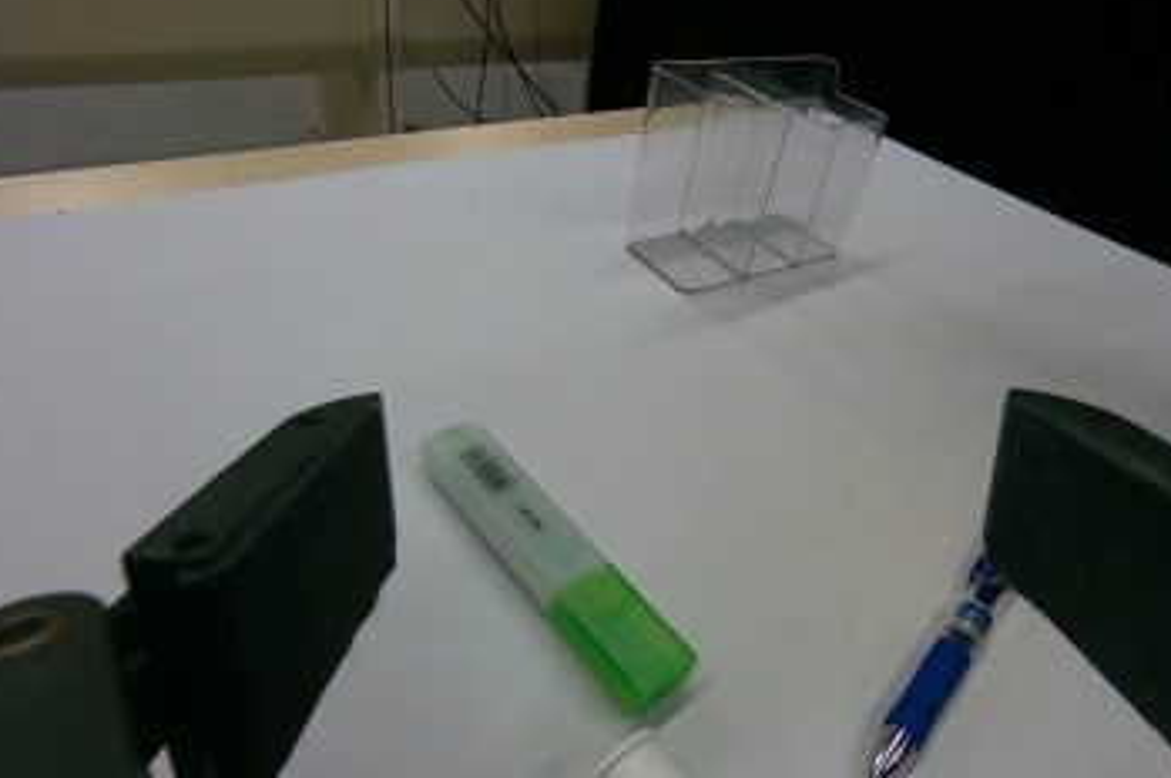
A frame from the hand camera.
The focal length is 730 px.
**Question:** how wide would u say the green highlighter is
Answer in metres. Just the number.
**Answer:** 0.023

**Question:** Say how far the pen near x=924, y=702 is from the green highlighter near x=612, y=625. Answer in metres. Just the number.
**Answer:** 0.092

